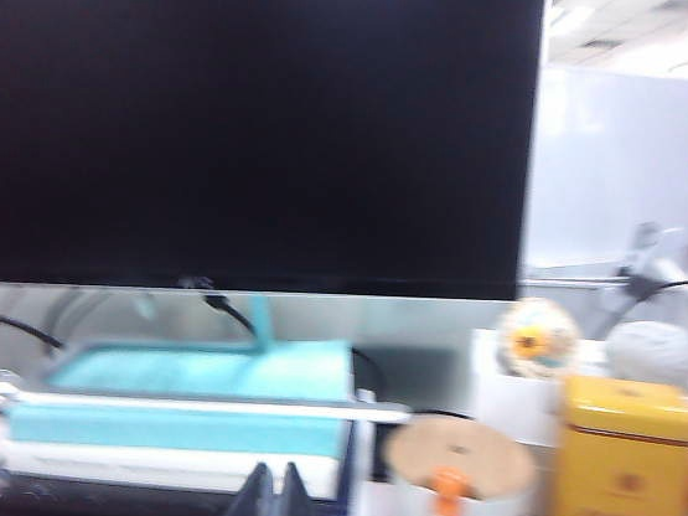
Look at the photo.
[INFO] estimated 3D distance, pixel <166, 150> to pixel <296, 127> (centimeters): 11
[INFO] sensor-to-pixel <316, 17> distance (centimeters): 43
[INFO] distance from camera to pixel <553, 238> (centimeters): 64
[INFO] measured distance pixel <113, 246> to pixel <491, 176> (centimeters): 31
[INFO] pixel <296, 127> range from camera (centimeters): 45
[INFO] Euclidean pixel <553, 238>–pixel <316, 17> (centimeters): 37
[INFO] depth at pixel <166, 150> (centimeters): 45
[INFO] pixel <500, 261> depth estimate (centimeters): 46
